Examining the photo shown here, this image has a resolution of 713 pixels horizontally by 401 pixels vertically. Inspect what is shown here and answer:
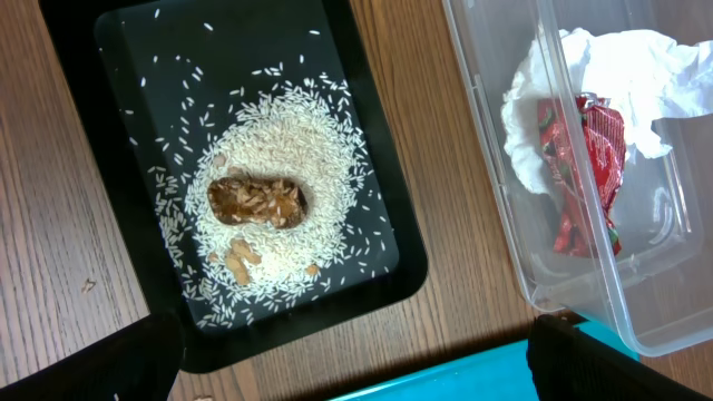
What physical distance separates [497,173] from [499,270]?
0.277ft

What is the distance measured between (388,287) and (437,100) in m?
0.159

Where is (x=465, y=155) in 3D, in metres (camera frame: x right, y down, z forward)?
(0.092, -0.039, 0.307)

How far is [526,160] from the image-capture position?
294 millimetres

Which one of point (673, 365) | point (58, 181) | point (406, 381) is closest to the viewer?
point (58, 181)

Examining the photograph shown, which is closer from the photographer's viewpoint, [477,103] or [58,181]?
[58,181]

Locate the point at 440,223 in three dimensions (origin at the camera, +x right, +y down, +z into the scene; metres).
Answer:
(0.070, 0.018, 0.305)

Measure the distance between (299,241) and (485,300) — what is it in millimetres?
168

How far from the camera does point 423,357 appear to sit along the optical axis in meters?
0.304

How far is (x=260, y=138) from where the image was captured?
0.898 feet

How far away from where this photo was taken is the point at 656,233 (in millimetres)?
335

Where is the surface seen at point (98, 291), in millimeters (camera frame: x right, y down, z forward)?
(-187, 65, 259)

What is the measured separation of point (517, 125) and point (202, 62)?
0.818 feet

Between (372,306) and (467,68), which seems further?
(467,68)

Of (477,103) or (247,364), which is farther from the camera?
(477,103)

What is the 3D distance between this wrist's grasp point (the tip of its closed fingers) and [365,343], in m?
0.216

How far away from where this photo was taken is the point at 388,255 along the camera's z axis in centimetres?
29.4

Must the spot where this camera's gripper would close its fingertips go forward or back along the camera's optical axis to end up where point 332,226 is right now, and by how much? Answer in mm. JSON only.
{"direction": "forward", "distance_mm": 189}

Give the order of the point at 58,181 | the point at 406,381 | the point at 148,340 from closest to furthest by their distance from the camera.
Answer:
the point at 148,340, the point at 58,181, the point at 406,381

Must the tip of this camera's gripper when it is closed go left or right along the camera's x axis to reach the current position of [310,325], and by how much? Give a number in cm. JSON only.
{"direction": "left", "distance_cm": 3.4}

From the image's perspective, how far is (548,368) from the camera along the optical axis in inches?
3.41

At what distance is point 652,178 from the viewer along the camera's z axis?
0.333 metres

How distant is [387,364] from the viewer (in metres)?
0.298

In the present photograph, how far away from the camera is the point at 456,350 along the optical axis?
0.309m

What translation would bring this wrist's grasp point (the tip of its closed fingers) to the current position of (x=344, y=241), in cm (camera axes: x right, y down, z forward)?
(-0.9, -0.3, 19.2)

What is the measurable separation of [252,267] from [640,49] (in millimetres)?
358

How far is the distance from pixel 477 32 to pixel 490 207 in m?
0.145
